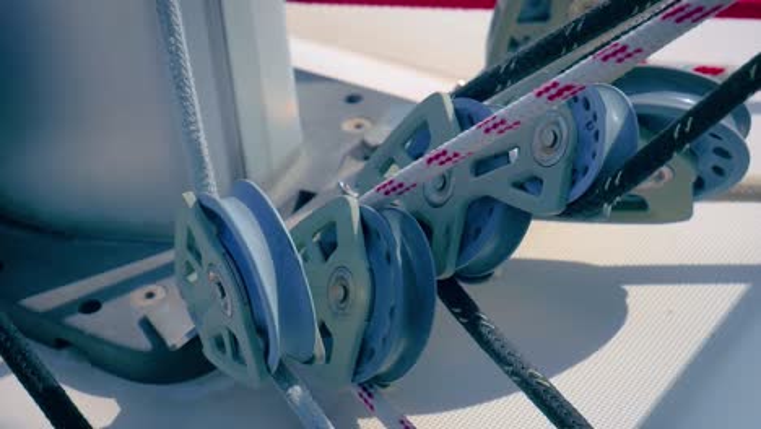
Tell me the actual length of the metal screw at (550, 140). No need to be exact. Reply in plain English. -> The actual length of the metal screw at (550, 140) is close to 2 centimeters.
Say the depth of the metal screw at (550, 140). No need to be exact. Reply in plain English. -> The range from the camera to the metal screw at (550, 140) is 53 centimeters.
